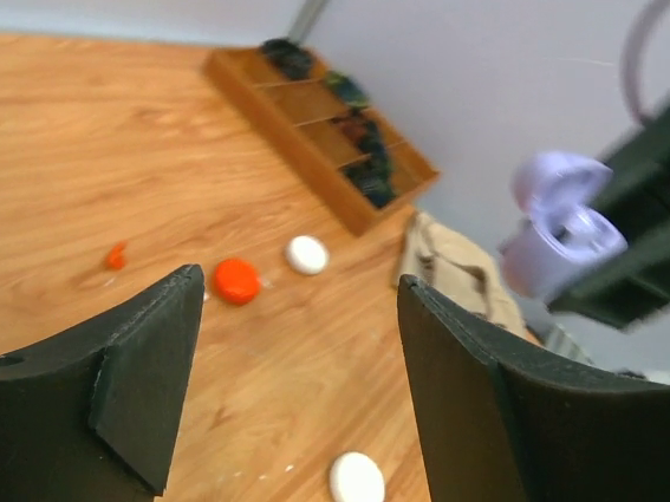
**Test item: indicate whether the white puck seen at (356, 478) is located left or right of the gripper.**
right

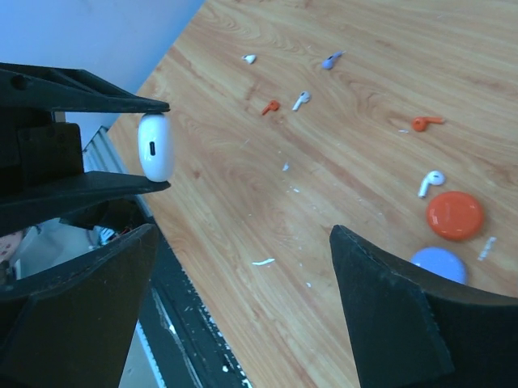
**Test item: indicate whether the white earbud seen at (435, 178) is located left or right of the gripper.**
right

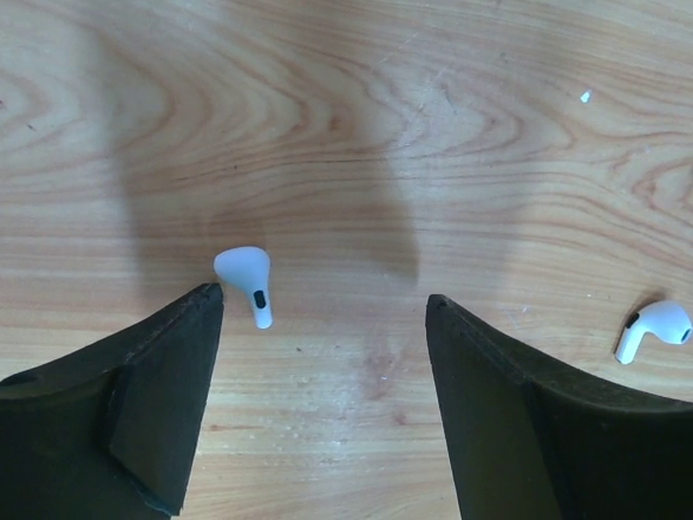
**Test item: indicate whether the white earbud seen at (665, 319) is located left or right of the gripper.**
right

